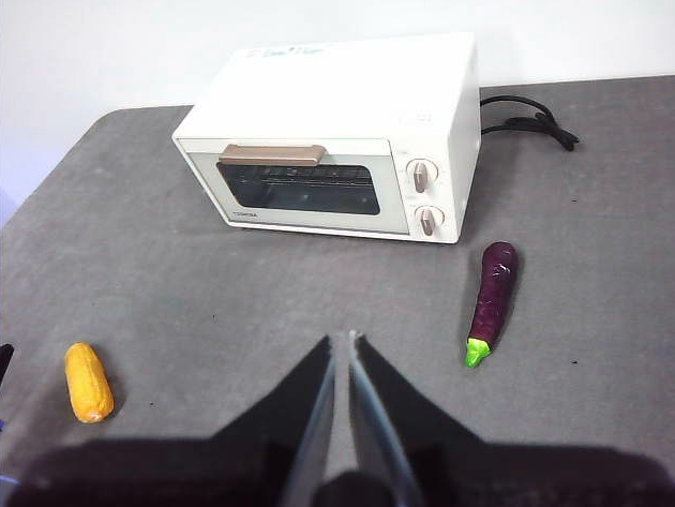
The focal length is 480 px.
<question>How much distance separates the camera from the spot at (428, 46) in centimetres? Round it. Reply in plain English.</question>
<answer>The picture puts the spot at (428, 46) at a depth of 62 centimeters.</answer>
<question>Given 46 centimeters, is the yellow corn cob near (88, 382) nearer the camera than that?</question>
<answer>no</answer>
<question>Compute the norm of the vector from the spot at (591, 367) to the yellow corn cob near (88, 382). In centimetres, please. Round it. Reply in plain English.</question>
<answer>The 3D distance between the spot at (591, 367) and the yellow corn cob near (88, 382) comes to 59 centimeters.</answer>
